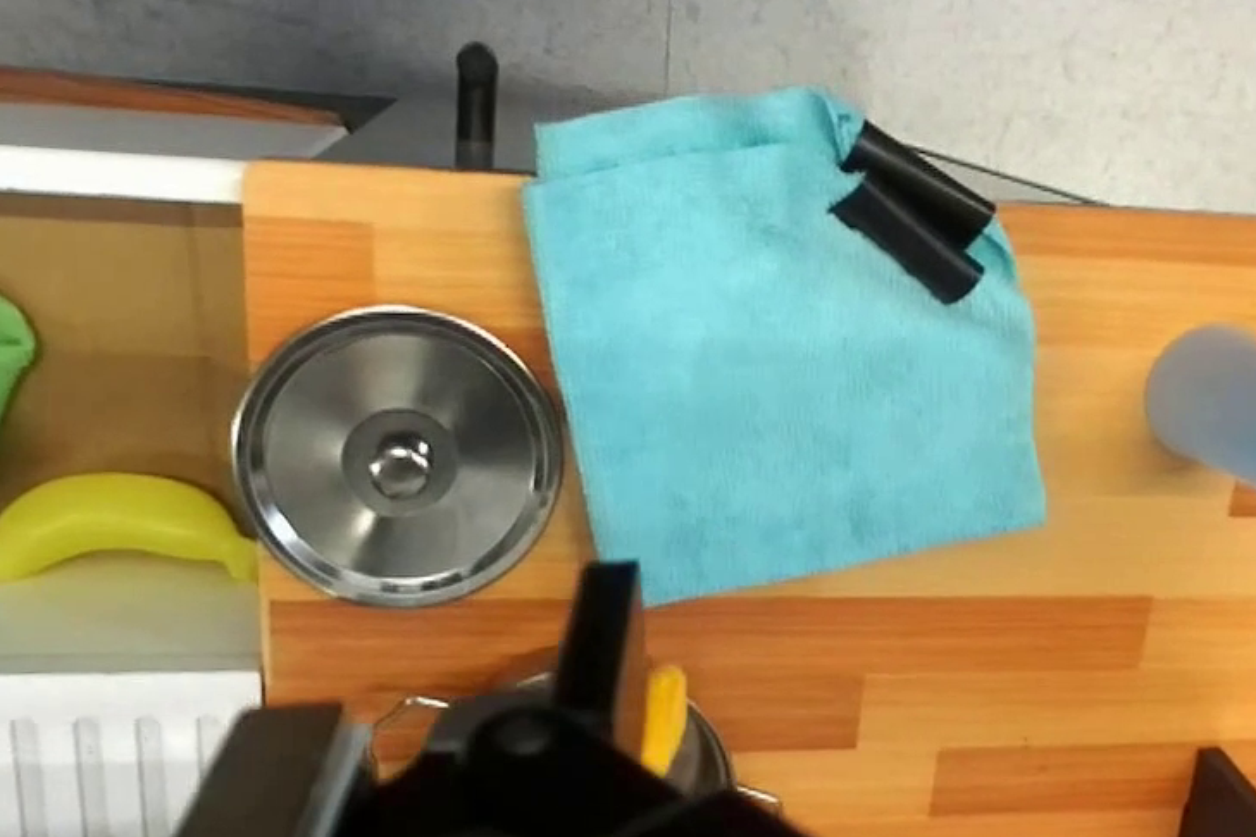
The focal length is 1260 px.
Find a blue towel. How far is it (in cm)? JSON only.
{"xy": [796, 376], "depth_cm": 42.4}
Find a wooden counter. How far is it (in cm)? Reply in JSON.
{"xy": [1019, 651], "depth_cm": 48.3}
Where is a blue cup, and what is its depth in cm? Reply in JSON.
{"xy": [1253, 421], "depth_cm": 40.3}
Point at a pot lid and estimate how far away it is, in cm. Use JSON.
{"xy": [400, 457], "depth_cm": 40.5}
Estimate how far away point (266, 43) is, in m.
0.885
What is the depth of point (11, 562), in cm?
46.2
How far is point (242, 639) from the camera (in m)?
0.448
